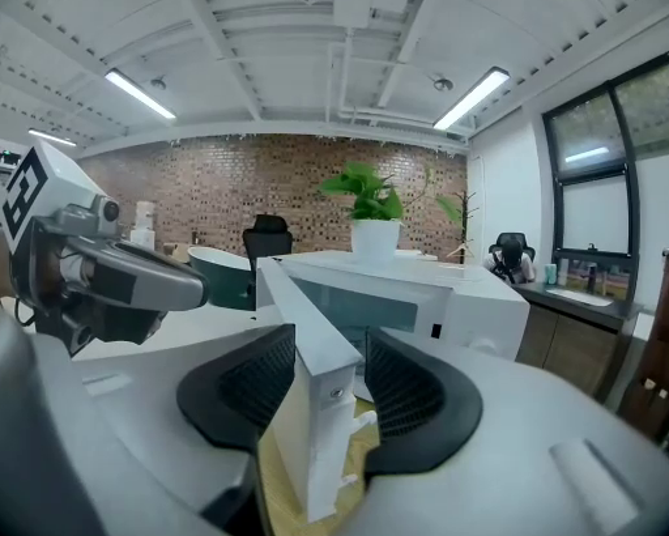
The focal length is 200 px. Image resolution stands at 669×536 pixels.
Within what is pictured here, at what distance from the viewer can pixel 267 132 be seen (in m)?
2.469

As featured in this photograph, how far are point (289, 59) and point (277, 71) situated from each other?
10.11 inches

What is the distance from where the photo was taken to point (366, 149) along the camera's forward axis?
8.602 feet

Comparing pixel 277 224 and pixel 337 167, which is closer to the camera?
pixel 277 224

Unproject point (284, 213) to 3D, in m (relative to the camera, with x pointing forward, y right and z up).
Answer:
(2.752, -0.738, 0.781)

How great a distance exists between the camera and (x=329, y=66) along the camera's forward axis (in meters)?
1.260

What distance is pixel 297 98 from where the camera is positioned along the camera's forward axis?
86.36 inches

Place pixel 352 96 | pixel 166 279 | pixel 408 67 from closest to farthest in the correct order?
pixel 166 279 → pixel 408 67 → pixel 352 96

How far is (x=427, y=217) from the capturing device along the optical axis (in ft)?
9.236

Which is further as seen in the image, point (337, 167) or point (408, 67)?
point (337, 167)

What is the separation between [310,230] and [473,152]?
293.8 cm

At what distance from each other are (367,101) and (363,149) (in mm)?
718

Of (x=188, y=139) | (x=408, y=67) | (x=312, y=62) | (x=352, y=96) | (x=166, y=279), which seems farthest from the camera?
(x=188, y=139)

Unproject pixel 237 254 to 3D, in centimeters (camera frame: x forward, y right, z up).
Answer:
(283.2, -148.2, 18.2)

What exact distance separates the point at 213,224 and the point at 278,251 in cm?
168.2

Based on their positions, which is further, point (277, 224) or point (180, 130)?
point (180, 130)

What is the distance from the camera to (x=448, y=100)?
1.843 meters

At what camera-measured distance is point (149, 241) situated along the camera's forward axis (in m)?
2.486

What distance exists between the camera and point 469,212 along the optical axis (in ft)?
8.943

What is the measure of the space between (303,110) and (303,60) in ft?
3.459

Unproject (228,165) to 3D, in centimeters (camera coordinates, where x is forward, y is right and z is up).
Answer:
(257.6, -166.7, 154.6)

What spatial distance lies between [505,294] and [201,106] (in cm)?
390.5

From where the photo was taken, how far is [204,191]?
2.629 metres
